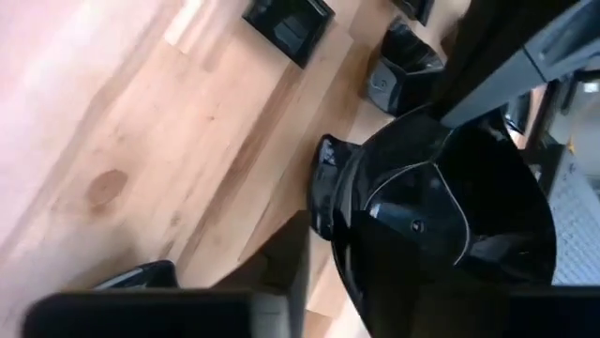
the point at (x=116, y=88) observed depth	20 centimeters
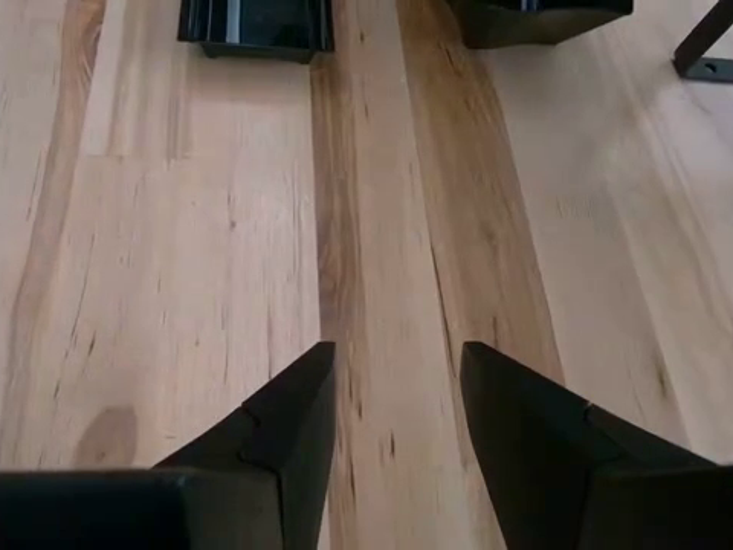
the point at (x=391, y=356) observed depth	17 centimeters
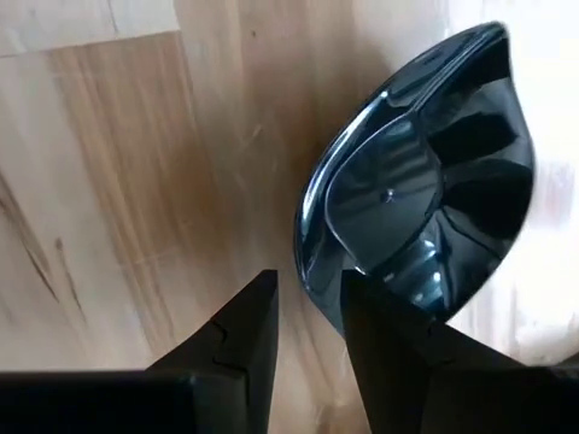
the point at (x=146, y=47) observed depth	10 centimeters
